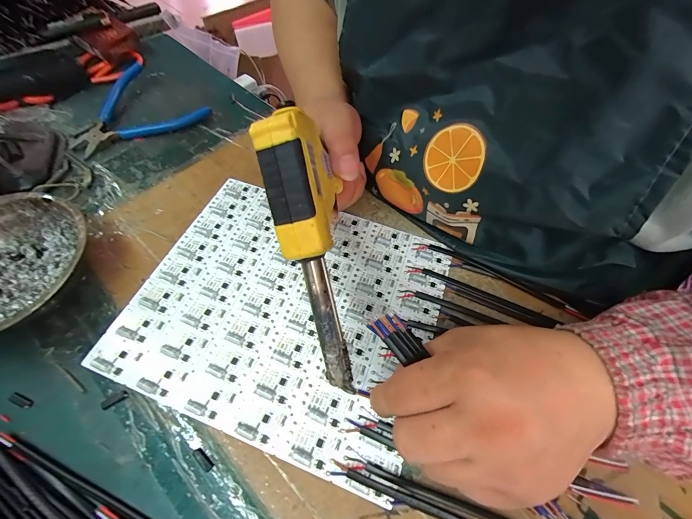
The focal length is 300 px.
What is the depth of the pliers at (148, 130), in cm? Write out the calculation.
Edge pixels: (140, 61), (73, 150)
Actual span across the line of sight ≈ 13.3 cm
Apparent span = √((140 - 73)² + (150 - 61)²) = 111 px
Depth = focal length × actual span / apparent span = 300 × 13.3 / 111 = 35.9 cm
